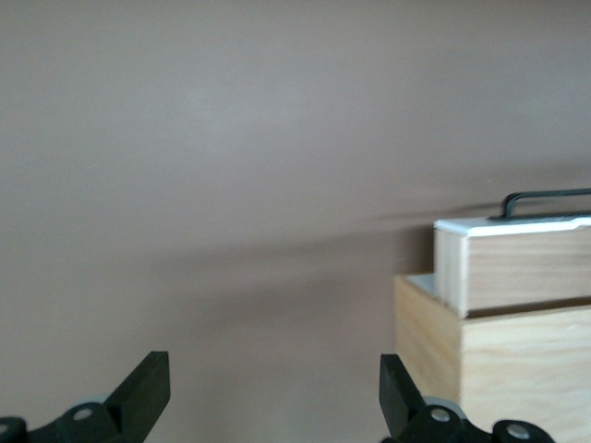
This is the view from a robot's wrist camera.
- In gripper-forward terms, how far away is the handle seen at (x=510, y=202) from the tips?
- Approximately 31.3 cm
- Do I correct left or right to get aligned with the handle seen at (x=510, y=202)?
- Right
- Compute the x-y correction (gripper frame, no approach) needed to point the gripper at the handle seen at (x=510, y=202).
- Right: 29.0 cm, then up: 6.5 cm
